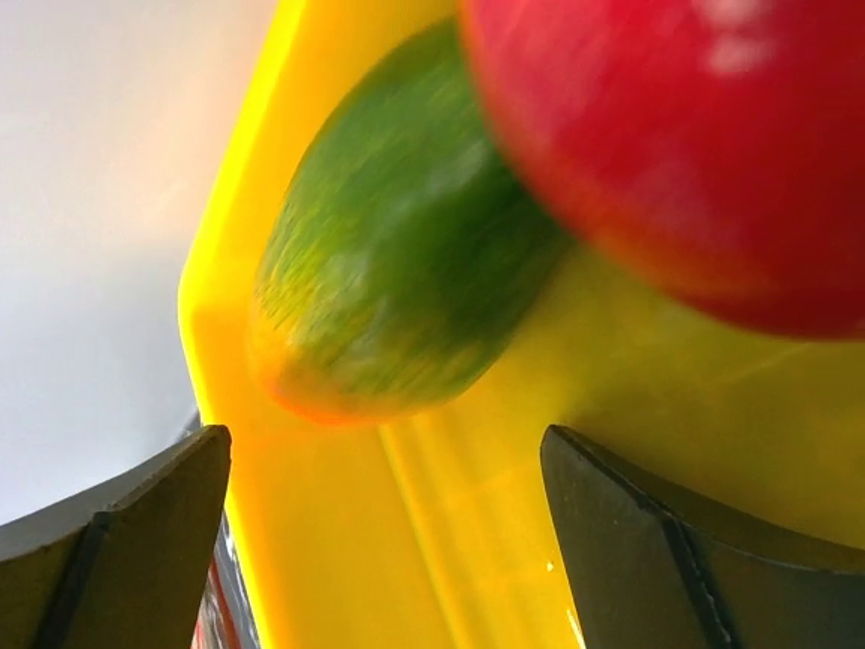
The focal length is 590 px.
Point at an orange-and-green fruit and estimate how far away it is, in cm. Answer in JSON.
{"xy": [410, 254], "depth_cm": 10.6}
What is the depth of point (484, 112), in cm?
9.6
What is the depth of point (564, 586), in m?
0.153
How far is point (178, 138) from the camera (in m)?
0.173
